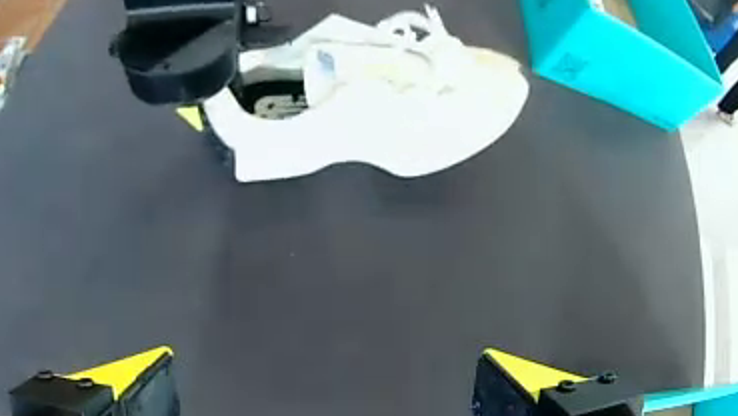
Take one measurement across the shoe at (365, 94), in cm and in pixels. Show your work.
Real size: about 12.6 cm
Endpoints: (357, 20), (373, 167)
Size in the image = sqrt((373 - 357)^2 + (167 - 20)^2) = 148 px
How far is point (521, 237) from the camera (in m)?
0.41
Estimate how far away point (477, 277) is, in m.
0.39
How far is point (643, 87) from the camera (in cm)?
45.5
